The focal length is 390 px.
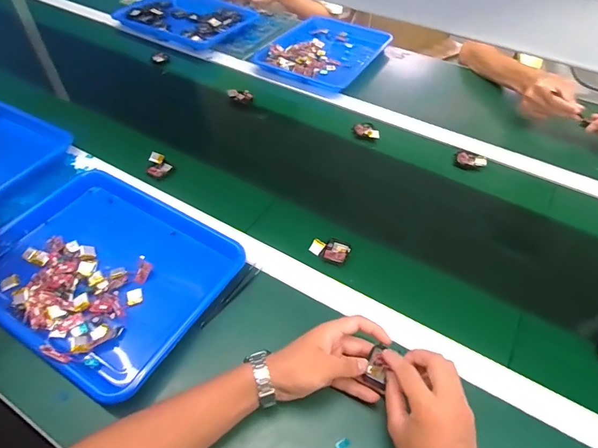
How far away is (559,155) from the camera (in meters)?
0.81

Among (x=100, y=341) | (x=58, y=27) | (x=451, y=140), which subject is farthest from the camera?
(x=58, y=27)

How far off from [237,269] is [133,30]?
2.638 feet

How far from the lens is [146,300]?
20.54 inches

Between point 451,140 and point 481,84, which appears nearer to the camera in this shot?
point 451,140

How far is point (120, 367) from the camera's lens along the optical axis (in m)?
0.47

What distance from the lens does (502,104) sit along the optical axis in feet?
2.95

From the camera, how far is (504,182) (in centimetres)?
71.4

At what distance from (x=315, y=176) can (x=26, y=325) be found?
61.3cm

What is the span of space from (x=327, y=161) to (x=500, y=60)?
1.428 ft

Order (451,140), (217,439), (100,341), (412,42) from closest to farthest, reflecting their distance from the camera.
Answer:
1. (217,439)
2. (100,341)
3. (451,140)
4. (412,42)

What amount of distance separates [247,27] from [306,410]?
3.041 feet

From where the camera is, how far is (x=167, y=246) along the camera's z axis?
575mm

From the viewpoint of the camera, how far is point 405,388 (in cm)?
37.9

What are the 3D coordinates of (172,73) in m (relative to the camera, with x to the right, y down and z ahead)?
(-0.293, -0.352, 0.915)

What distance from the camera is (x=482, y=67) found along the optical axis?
0.90 m

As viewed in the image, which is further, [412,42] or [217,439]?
[412,42]

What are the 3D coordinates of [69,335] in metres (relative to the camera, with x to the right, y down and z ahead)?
(-0.280, 0.136, 0.484)

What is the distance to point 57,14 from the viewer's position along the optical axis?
1314mm

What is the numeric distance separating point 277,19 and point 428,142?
0.61 m

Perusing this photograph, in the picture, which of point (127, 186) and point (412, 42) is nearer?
point (127, 186)

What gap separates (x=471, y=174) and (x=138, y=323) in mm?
617

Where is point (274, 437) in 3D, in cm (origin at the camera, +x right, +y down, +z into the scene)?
(-2.5, 22.7, 41.6)
